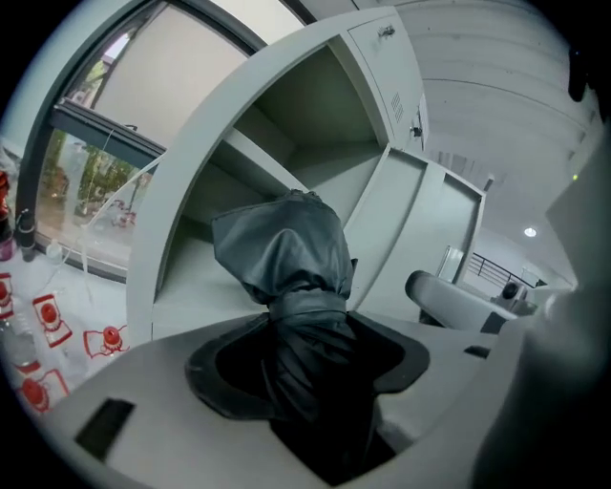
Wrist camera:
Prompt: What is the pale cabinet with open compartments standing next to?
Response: A dark-framed window

Prompt: what depth is pixel 210,294 at
Measure in mm. Answer in JSON.
Response: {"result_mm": 177}

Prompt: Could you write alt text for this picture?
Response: A fisheye view of a black-wrapped gripper in front of a pale cabinet with open compartments, beside a window.

Prompt: Estimate depth: the point at pixel 286,258. Measure in mm. Answer in JSON.
Response: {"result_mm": 96}

Prompt: Give the depth of the point at pixel 180,286 relative to the camera. Measure in mm. Answer in JSON.
Response: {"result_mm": 150}

Prompt: Measure how far the point at pixel 180,286 and the point at pixel 286,258 are from each other. Measure in mm. Answer in JSON.
Response: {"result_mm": 168}

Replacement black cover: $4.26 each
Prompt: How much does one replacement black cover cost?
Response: $4.26

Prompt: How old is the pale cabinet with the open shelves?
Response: The photo can't show how old the cabinet is.

